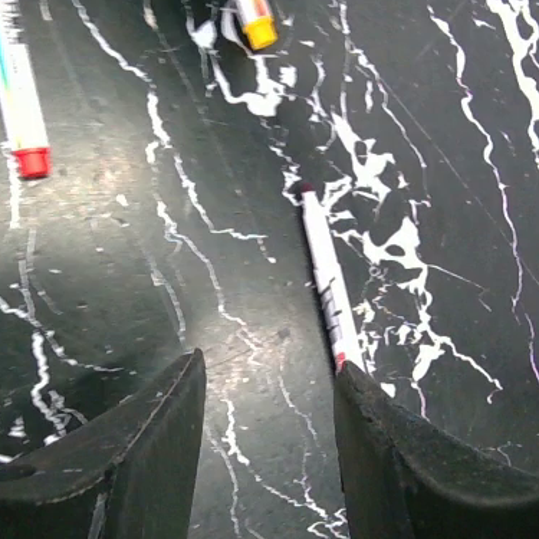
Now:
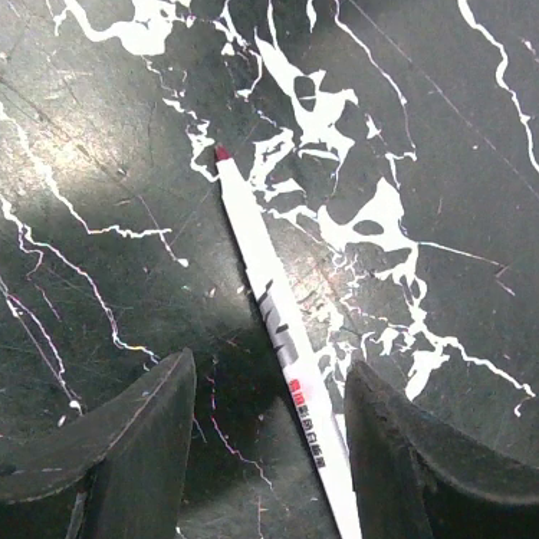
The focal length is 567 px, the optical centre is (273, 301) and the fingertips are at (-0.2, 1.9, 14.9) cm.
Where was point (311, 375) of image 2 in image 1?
[352, 351]
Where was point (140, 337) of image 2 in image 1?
[238, 310]
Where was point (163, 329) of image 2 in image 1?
[254, 307]
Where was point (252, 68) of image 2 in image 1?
[328, 132]
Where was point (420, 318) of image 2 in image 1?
[426, 320]
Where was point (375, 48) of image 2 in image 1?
[408, 127]
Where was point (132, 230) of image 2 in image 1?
[241, 234]
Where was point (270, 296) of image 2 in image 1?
[332, 289]
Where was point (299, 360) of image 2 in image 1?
[344, 339]
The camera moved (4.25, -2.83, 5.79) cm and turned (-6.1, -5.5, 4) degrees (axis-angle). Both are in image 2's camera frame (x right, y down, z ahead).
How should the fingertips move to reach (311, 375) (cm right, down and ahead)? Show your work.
Same point in image 1: (352, 351)
Lens distortion: small
With the camera's turn undone = (352, 351) rotated by (6.1, 5.5, -4) degrees = (409, 283)
Shift in x = 409 - 311 = 98 px
Pixels from centre = 409 - 273 = 136 px
Depth = (focal length * move right - pixels from centre * move ahead) / shift = (567 * 4.25 - 136 * 5.79) / 98 = (2409.75 - 787.44) / 98 = 1622.31 / 98 = 16.6 cm
Right of the camera = (x - centre x) * depth / focal length = (311 - 273) * 16.6 / 567 = 1.1 cm
Down from the camera = (y - centre y) * depth / focal length = (375 - 301) * 16.6 / 567 = 2.2 cm
From the fingertips = (right, down, depth) - fingertips = (1.1, 2.2, 16.6) - (-0.2, 1.9, 14.9) = (1.3, 0.3, 1.7) cm
Between the fingers? maybe
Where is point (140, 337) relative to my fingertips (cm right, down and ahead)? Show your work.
Same point in image 1: (238, 310)
Lens distortion: small
With the camera's turn undone = (238, 310) rotated by (6.1, 5.5, -4) degrees = (291, 250)
Shift in x = 291 - 140 = 151 px
Pixels from centre = 291 - 273 = 18 px
Depth = (focal length * move right - pixels from centre * move ahead) / shift = (567 * 4.25 - 18 * 5.79) / 151 = (2409.75 - 104.22) / 151 = 2305.53 / 151 = 15.3 cm
Right of the camera = (x - centre x) * depth / focal length = (140 - 273) * 15.3 / 567 = -3.6 cm
Down from the camera = (y - centre y) * depth / focal length = (337 - 301) * 15.3 / 567 = 1.0 cm
From the fingertips = (right, down, depth) - fingertips = (-3.6, 1.0, 15.3) - (-0.2, 1.9, 14.9) = (-3.4, -0.9, 0.4) cm
Between the fingers? maybe
